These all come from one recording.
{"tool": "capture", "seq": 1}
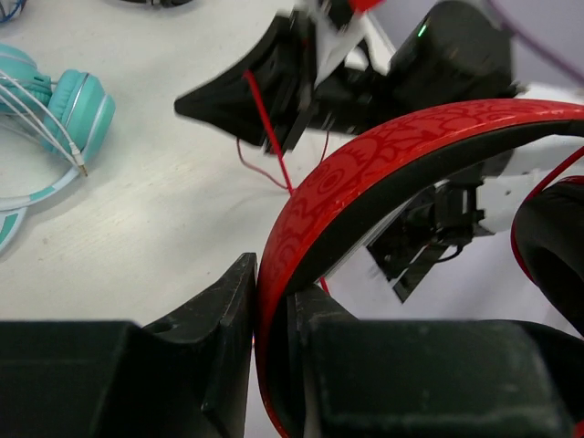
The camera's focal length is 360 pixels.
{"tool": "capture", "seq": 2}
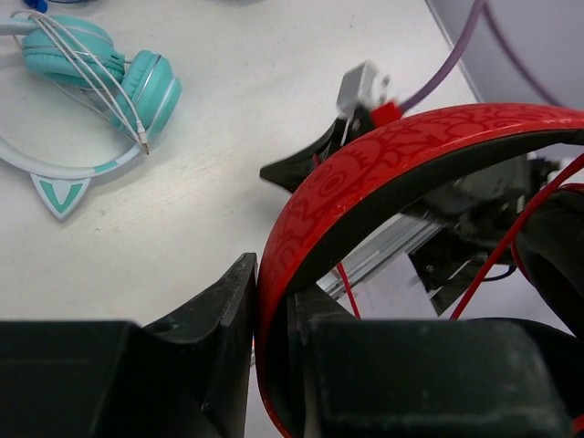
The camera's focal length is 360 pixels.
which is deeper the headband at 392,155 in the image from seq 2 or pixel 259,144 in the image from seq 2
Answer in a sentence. Comparing how far the headband at 392,155 in the image from seq 2 and pixel 259,144 in the image from seq 2 are from the camera, the farther is pixel 259,144 in the image from seq 2.
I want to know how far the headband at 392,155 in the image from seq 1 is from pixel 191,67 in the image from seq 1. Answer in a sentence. distance from the headband at 392,155 in the image from seq 1 to pixel 191,67 in the image from seq 1 is roughly 46.4 centimetres
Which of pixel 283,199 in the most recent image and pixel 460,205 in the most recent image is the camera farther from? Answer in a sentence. Depth comparison of pixel 283,199 in the most recent image and pixel 460,205 in the most recent image: the farther is pixel 283,199 in the most recent image.
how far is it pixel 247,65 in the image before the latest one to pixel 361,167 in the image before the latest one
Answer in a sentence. A string stretched from pixel 247,65 in the image before the latest one to pixel 361,167 in the image before the latest one would measure 21.2 centimetres.
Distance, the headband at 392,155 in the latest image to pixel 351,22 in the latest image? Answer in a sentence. The Euclidean distance from the headband at 392,155 in the latest image to pixel 351,22 in the latest image measures 57.1 centimetres.
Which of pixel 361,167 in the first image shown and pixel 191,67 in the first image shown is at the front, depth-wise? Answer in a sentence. Out of pixel 361,167 in the first image shown and pixel 191,67 in the first image shown, closest to the camera is pixel 361,167 in the first image shown.
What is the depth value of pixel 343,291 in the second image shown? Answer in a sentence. Pixel 343,291 in the second image shown appears at a camera distance of 48.9 centimetres.
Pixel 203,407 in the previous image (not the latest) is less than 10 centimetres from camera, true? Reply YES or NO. YES
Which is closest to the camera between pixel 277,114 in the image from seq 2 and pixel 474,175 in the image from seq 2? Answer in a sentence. Between pixel 474,175 in the image from seq 2 and pixel 277,114 in the image from seq 2, the nearer to the camera turns out to be pixel 474,175 in the image from seq 2.
